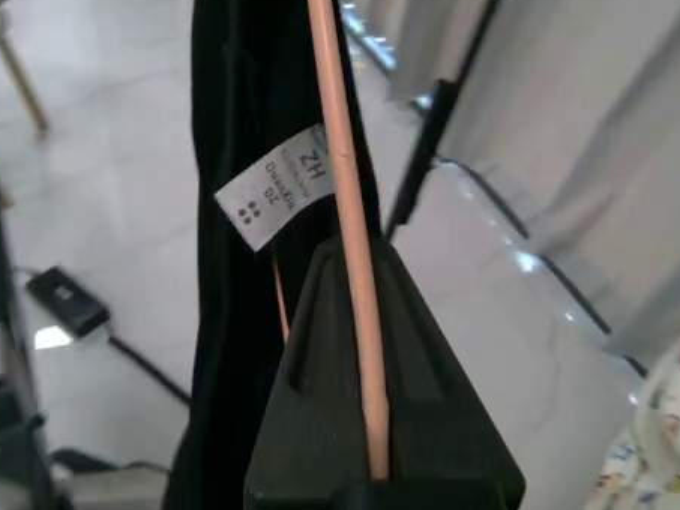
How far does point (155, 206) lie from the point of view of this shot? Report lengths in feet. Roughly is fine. The camera is 5 feet from point (155, 206).
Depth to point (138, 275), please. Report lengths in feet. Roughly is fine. About 4 feet.
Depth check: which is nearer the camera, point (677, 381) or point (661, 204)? Point (677, 381) is nearer.
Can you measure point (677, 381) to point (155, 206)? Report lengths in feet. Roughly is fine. Roughly 5 feet in a straight line.
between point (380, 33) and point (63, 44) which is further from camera Point (380, 33) lies farther out.
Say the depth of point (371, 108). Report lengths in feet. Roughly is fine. About 7 feet.
